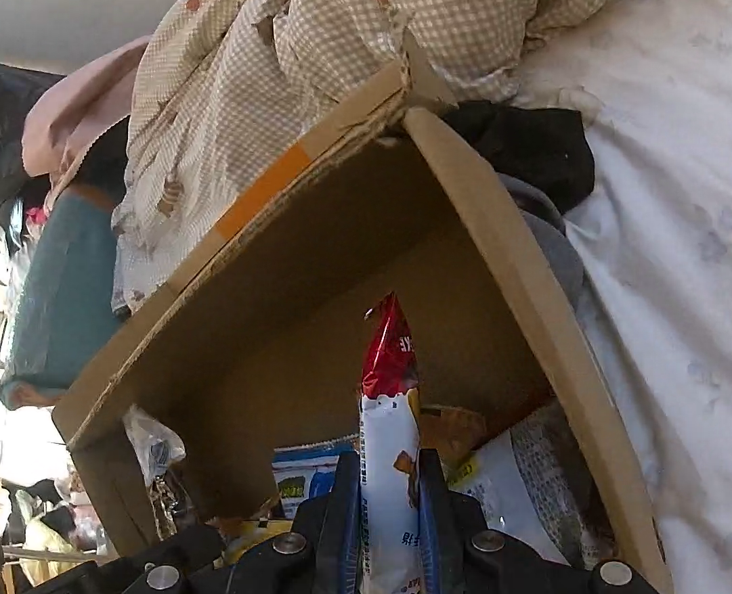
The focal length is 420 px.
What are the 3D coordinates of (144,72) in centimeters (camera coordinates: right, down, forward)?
(-32.6, -34.3, 49.0)

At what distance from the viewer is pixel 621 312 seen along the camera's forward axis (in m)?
0.17

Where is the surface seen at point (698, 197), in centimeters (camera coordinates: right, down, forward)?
(15.9, -5.6, 15.2)

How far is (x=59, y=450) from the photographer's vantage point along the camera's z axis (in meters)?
1.91

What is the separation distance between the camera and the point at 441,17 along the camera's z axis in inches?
8.75

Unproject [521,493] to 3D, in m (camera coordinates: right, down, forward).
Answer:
(0.052, 0.065, 0.122)

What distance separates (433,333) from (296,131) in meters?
0.29

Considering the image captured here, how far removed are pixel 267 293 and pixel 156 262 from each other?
53.2 cm

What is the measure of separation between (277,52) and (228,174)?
142mm

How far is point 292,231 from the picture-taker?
0.12 meters

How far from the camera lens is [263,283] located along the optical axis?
0.14 meters

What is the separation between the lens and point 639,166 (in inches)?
7.04

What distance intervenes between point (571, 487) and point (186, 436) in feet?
0.90

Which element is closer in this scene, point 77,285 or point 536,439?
point 536,439

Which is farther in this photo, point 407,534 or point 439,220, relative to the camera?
point 439,220

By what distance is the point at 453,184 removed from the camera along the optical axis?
8.2 cm

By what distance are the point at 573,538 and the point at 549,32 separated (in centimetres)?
31.6

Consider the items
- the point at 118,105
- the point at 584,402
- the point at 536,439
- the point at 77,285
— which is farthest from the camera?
the point at 118,105

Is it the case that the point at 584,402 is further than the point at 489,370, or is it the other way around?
the point at 489,370

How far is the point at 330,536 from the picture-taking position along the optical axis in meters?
0.07

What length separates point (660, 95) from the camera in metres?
0.18

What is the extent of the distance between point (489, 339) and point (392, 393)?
0.274 feet

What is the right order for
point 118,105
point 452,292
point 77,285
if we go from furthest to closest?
point 118,105 → point 77,285 → point 452,292
